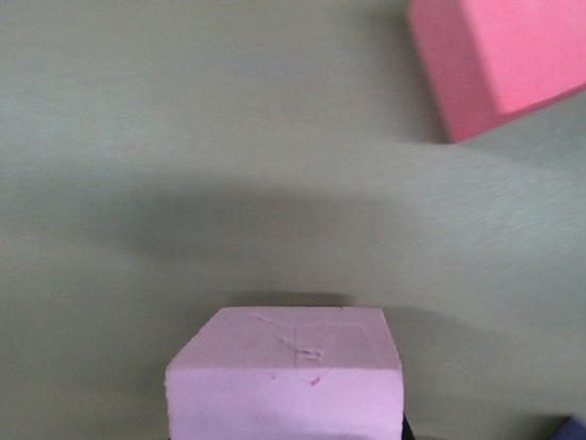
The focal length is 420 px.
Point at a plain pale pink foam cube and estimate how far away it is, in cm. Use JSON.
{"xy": [284, 395], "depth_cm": 10.8}
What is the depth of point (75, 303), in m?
0.201
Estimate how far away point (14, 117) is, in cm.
19.3
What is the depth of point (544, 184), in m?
0.182
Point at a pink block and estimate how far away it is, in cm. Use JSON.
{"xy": [500, 59], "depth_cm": 12.2}
